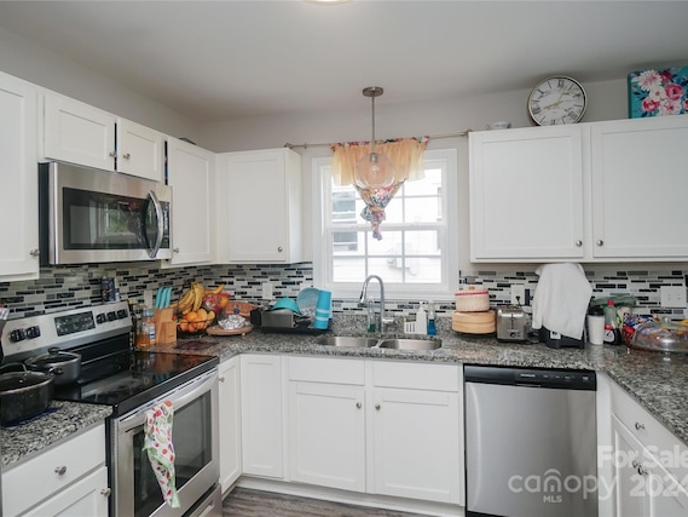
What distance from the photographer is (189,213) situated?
2539 mm

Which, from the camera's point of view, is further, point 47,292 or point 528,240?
point 528,240

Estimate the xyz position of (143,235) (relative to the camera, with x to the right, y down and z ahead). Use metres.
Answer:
(-1.06, -0.12, 2.11)

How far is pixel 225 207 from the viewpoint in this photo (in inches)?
113

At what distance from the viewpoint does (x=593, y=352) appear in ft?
7.05

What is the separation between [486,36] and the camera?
1.96 meters

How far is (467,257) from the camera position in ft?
9.02

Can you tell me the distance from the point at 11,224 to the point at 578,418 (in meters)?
2.57

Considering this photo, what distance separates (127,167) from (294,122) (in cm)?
133

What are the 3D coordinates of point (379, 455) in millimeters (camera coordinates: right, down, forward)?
(191, 1084, 2234)

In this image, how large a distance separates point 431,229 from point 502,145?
717mm

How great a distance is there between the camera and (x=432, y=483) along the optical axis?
2.17m

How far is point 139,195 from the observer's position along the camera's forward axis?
2.07 meters

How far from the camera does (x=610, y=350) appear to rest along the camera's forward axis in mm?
2197

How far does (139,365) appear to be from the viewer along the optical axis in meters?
2.03

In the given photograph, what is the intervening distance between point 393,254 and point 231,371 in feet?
4.43

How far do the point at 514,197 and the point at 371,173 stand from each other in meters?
0.84

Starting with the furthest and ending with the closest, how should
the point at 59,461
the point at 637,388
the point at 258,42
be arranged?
the point at 258,42, the point at 637,388, the point at 59,461

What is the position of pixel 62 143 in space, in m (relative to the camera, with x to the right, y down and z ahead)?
(-1.19, -0.49, 1.69)

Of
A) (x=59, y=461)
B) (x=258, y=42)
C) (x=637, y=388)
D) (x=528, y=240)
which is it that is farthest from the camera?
(x=528, y=240)

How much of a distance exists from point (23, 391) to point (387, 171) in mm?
1952

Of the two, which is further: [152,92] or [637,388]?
[152,92]
